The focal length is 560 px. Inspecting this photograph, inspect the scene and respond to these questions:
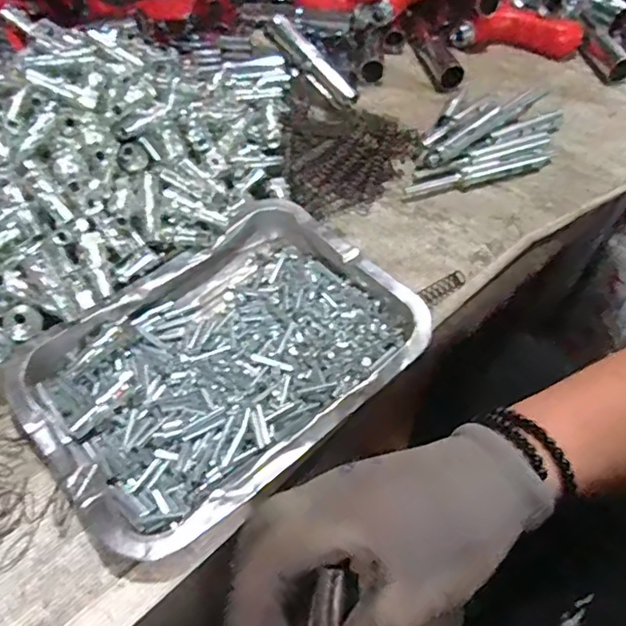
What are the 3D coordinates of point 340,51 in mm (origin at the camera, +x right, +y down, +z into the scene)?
(30, -288, 624)

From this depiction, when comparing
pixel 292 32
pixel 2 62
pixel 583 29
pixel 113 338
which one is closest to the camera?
pixel 113 338

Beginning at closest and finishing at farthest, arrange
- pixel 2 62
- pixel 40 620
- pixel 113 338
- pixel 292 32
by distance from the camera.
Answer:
pixel 40 620 < pixel 113 338 < pixel 2 62 < pixel 292 32

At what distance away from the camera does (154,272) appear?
42.9 centimetres

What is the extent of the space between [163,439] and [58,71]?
31.4 centimetres

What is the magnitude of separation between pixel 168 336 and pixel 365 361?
14.6cm

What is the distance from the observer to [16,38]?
52.3 cm

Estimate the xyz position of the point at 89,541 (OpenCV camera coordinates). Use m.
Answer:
(-0.133, 0.135, 0.326)

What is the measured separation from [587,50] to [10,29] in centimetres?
61.9

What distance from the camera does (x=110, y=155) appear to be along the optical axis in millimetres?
432

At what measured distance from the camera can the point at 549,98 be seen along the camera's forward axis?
0.62 meters

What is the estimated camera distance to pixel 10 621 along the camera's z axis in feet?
0.98

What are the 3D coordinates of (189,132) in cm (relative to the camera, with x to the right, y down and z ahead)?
(-10.6, -15.4, 48.0)

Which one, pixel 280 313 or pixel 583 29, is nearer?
pixel 280 313

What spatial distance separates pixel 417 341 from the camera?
0.39 metres

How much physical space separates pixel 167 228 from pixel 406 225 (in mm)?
203

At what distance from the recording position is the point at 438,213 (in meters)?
0.50

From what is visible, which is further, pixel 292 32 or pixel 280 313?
pixel 292 32

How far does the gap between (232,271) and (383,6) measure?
1.295 feet

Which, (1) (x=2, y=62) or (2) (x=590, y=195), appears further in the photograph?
(2) (x=590, y=195)

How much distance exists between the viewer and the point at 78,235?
0.41m

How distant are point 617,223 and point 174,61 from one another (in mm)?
670

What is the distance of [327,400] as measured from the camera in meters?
0.37
